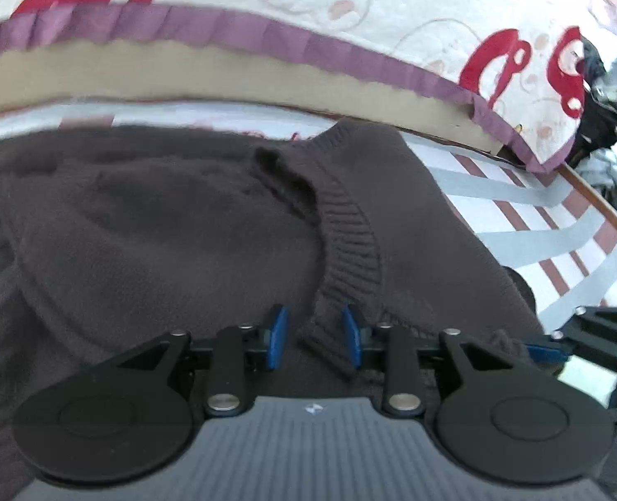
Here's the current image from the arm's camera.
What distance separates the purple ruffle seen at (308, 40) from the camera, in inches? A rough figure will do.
13 in
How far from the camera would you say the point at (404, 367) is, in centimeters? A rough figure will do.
8 cm
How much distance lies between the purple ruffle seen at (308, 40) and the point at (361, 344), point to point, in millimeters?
380 mm
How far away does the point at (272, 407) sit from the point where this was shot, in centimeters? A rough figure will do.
6 cm
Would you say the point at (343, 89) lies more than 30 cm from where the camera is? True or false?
true
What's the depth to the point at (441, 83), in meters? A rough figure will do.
0.43 m
